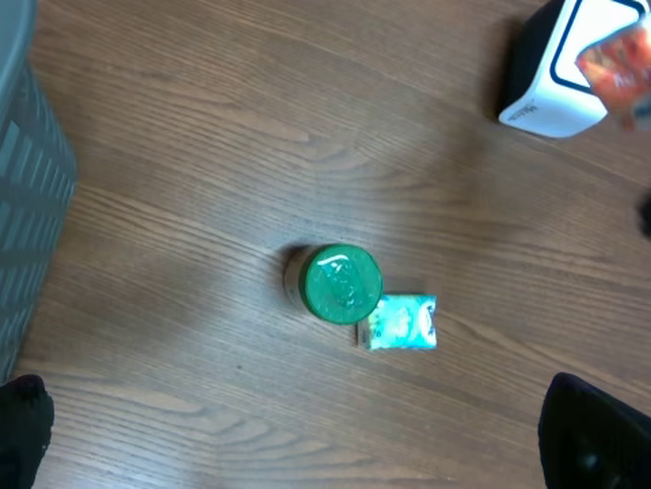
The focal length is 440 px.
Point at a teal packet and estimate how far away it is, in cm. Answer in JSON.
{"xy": [398, 326], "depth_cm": 41.6}
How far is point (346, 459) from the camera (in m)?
0.436
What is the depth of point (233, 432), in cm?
42.0
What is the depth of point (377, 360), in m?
0.444
